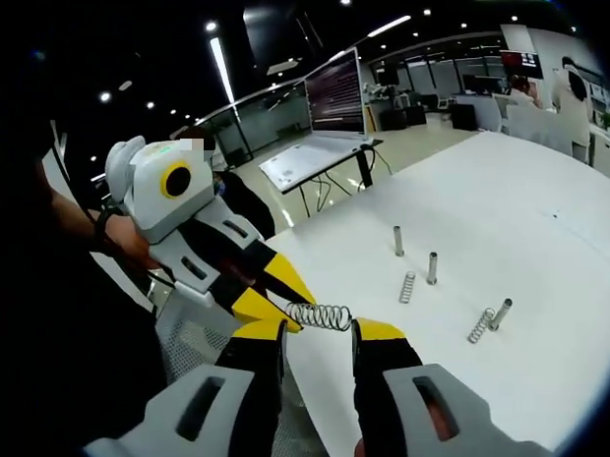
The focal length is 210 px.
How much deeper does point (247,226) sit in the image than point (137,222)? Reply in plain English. By about 5.5 centimeters.
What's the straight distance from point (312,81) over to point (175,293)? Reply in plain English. They're about 71.5 centimeters apart.
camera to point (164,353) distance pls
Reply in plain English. Close to 15.0 centimeters.
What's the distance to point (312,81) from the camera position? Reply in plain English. Approximately 58.3 centimeters.
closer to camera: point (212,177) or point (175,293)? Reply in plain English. Point (212,177) is nearer the lens.
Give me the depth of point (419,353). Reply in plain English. Estimated at 19.0 centimeters.
